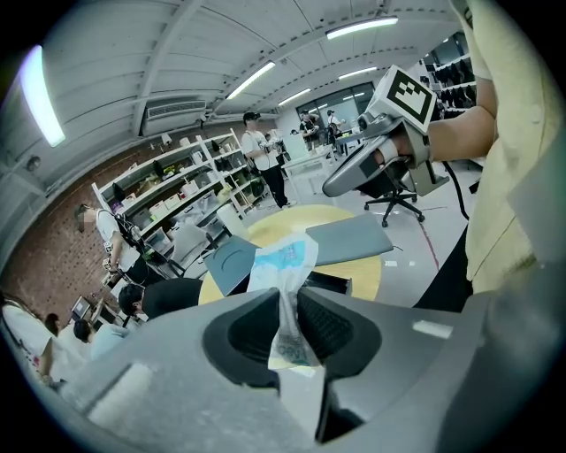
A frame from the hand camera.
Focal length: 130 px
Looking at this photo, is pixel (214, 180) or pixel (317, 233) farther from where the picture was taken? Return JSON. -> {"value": "pixel (214, 180)"}
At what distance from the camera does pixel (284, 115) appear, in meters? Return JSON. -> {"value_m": 4.49}
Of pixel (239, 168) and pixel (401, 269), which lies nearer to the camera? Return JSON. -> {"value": "pixel (401, 269)"}
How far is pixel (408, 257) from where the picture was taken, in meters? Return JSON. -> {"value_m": 0.85}
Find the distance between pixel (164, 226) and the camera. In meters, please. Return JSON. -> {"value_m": 1.93}
